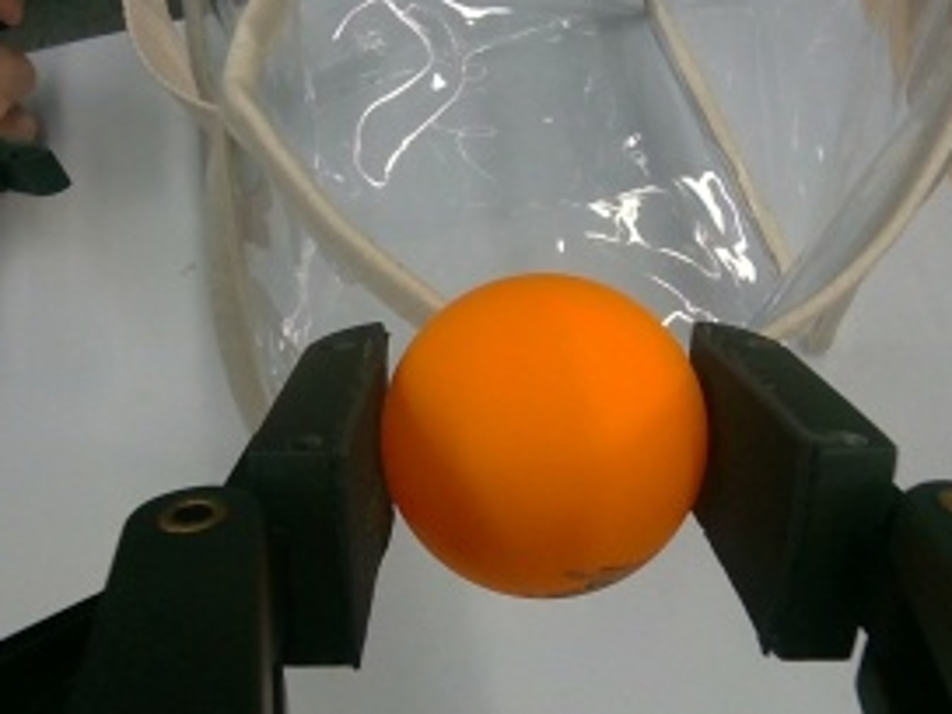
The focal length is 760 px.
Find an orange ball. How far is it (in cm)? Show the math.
Location: (544, 425)
Opposite edges: (430, 322), (655, 547)
Apparent size = √((655 - 430)² + (547 - 322)²) = 318 px
Physical size ≈ 4.0 cm
Depth = focal length × physical size / apparent size = 760 × 4.0 / 318 = 9.6 cm
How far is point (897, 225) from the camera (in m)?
0.132
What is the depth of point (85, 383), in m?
0.349
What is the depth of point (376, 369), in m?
0.101
